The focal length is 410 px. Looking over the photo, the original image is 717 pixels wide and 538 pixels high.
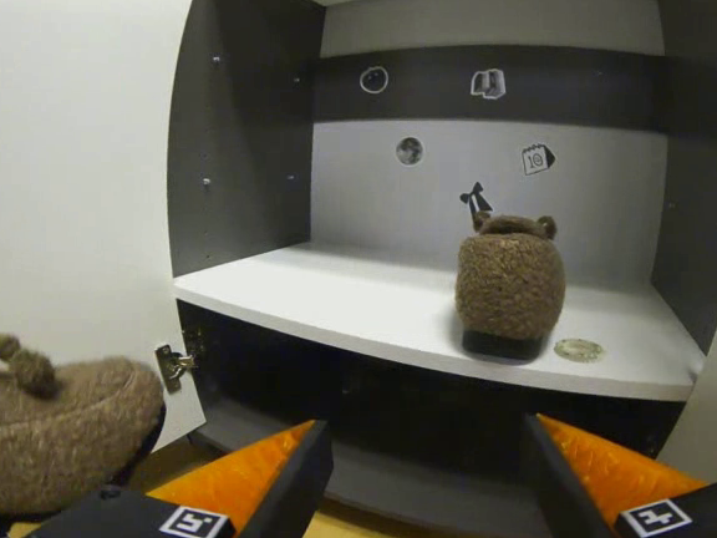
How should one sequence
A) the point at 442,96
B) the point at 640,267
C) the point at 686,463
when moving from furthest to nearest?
the point at 442,96 → the point at 640,267 → the point at 686,463

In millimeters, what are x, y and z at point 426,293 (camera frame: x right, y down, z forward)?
(65, 27, 375)

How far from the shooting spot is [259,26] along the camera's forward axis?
41.7 centimetres

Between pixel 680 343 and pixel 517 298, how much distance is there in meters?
0.166

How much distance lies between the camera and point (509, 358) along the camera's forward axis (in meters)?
0.237

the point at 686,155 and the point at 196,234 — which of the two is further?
the point at 196,234

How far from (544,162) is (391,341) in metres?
0.330

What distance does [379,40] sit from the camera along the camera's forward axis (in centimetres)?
49.1

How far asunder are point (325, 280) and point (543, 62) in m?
0.403

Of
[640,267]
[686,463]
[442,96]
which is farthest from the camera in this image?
[442,96]

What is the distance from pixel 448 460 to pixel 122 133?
1.607ft

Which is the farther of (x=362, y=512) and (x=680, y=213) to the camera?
(x=362, y=512)

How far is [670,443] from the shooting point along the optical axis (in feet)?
0.569

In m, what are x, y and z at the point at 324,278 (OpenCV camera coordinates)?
(-0.037, 0.012, 0.425)

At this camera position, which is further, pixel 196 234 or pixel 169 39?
pixel 196 234

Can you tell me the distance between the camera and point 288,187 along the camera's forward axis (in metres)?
0.555

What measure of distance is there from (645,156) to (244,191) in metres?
0.499

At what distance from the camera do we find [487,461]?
361 mm

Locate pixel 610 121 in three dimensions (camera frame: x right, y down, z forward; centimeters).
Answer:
(29.7, -20.2, 37.4)

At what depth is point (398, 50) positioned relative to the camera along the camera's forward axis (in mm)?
480

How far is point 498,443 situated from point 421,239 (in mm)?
318

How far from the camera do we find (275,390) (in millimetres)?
516

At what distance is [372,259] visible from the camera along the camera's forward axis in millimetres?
510
